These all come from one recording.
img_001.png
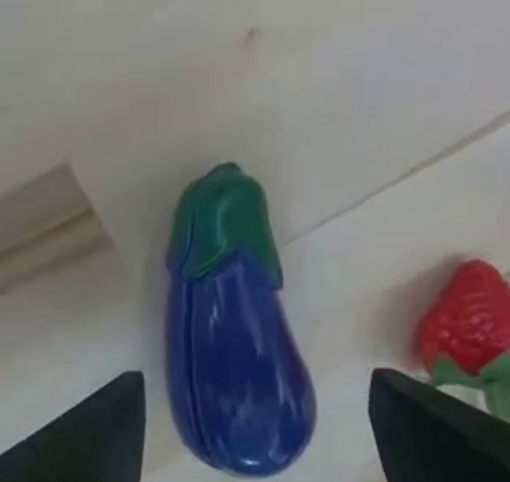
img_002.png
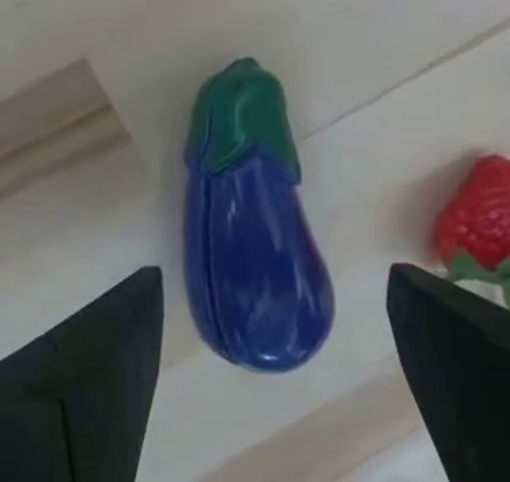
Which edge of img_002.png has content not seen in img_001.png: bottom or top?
Bottom
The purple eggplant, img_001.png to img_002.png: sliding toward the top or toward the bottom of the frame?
Toward the top
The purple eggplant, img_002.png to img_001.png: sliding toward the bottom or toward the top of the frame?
Toward the bottom
